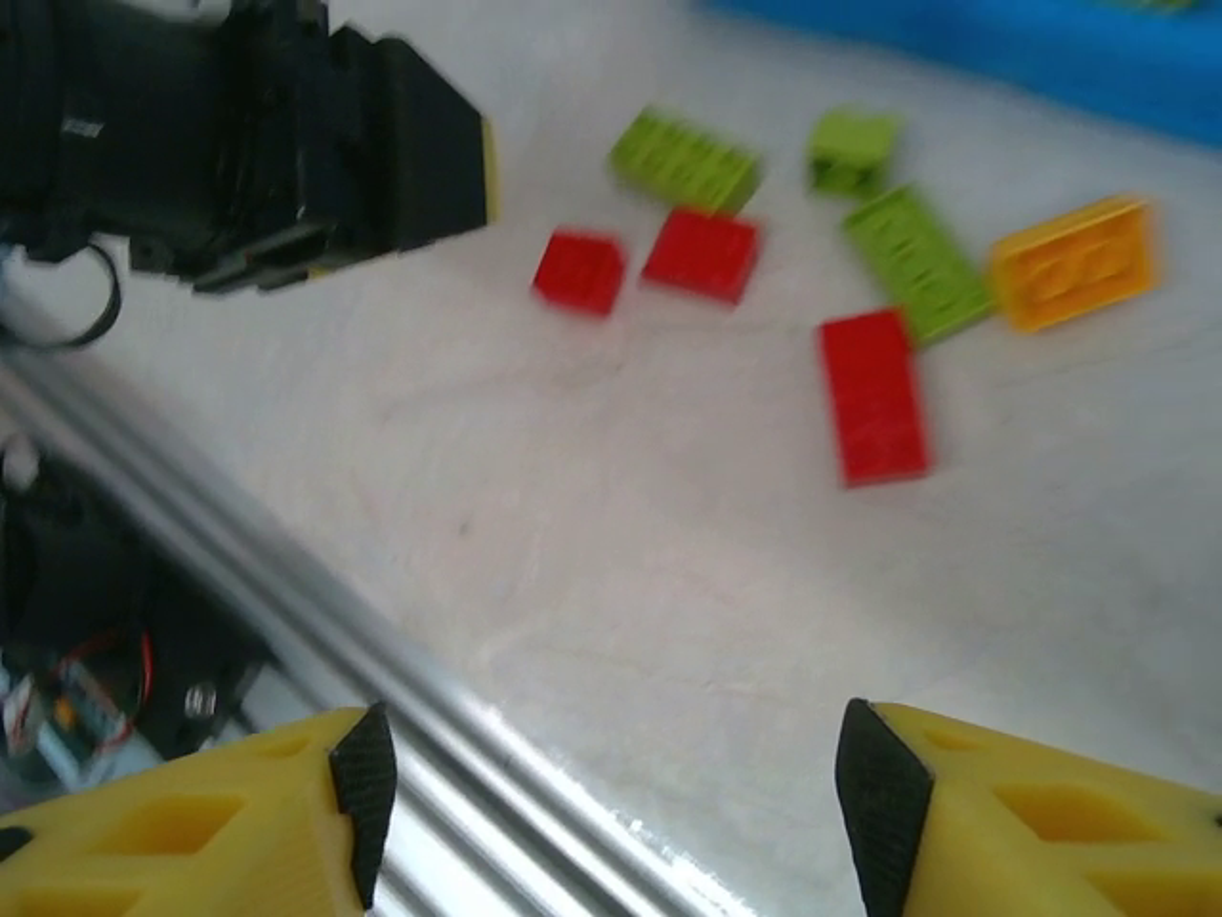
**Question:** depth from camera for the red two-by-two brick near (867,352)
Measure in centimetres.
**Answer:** 28.3cm.

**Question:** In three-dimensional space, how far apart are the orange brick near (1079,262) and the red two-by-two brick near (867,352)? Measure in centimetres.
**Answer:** 7.6cm.

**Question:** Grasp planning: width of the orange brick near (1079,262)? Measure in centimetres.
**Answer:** 3.4cm.

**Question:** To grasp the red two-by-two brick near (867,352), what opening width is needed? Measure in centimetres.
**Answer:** 3.1cm.

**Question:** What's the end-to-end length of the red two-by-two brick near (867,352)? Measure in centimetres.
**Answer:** 6.5cm.

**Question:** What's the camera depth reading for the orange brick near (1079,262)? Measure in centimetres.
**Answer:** 26.0cm.

